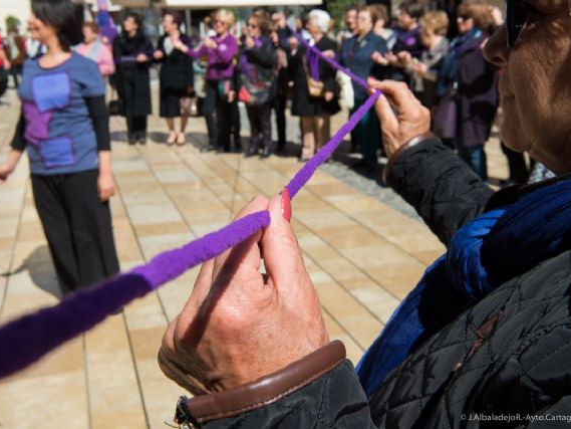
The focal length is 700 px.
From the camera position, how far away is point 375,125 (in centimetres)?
866

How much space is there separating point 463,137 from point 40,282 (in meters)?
4.48

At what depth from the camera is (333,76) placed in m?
9.09

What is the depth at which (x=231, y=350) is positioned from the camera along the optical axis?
0.88 metres

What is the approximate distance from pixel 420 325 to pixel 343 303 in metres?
3.46

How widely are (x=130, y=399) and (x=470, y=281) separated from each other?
9.29ft

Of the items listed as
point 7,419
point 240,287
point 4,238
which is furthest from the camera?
point 4,238

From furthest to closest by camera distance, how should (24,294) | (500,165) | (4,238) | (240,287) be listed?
(500,165) → (4,238) → (24,294) → (240,287)

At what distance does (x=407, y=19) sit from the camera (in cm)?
883

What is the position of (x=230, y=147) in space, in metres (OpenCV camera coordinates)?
(-0.85, -1.04, 10.83)

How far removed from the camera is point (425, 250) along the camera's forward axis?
576 centimetres

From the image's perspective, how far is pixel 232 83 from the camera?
10.2 m

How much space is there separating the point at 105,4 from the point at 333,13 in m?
7.99

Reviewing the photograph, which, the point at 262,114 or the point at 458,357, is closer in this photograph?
the point at 458,357

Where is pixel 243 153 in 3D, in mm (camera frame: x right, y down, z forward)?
(-635, -922, 10546)

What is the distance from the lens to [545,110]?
1037 mm

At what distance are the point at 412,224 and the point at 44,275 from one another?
3269mm

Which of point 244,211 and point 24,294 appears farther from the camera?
point 24,294

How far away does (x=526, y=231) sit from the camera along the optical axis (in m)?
1.01

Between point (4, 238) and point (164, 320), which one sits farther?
point (4, 238)

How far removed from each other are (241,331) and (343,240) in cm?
528

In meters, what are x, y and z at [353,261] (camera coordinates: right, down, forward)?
(0.54, 0.37, 5.57)

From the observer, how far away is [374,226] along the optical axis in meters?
6.52
